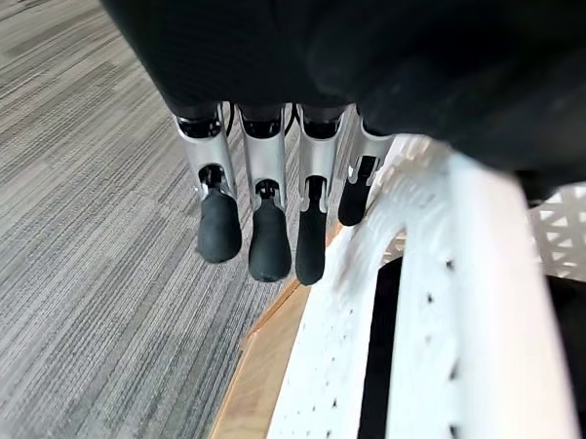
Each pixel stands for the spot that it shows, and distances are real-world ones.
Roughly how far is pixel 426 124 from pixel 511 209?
0.078 ft

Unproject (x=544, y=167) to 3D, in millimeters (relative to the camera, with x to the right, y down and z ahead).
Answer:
(48, -10, 58)

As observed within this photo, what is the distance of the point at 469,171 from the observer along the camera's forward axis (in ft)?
0.223

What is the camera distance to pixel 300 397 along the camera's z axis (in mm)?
142

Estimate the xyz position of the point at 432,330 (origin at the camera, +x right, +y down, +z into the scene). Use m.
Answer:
(0.028, 0.022, 0.060)

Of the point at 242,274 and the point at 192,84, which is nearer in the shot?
the point at 192,84

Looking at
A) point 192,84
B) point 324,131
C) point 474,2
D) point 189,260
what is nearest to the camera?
point 474,2

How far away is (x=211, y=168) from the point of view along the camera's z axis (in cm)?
11.5

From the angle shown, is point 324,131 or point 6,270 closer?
point 324,131

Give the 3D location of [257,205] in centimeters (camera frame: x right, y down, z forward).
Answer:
(-1.5, -0.5, 12.6)

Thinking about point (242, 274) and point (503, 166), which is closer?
point (503, 166)

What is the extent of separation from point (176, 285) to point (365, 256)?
44.0cm

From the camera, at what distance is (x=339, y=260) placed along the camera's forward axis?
0.160 metres

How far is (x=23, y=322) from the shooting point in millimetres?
408

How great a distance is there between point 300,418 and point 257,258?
7.6 cm

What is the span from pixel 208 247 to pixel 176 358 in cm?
40.2

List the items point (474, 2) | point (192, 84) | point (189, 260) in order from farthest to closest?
1. point (189, 260)
2. point (192, 84)
3. point (474, 2)

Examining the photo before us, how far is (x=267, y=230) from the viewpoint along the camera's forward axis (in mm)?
120

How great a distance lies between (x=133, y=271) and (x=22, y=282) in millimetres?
139

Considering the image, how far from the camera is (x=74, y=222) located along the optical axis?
1.684 feet

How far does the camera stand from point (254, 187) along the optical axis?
12.5 cm

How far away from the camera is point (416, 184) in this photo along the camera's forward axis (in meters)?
0.096
